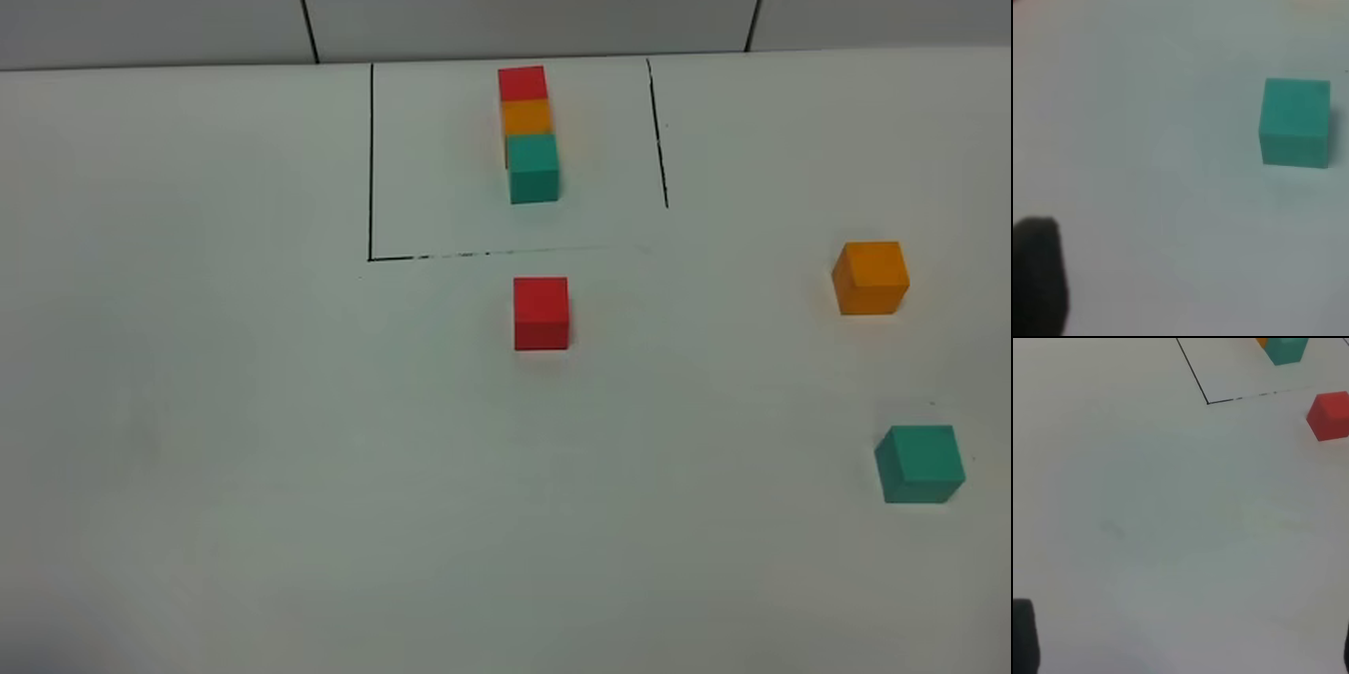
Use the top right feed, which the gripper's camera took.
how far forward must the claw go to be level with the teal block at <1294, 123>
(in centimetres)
23.4 centimetres
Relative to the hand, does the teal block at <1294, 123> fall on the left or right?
Right
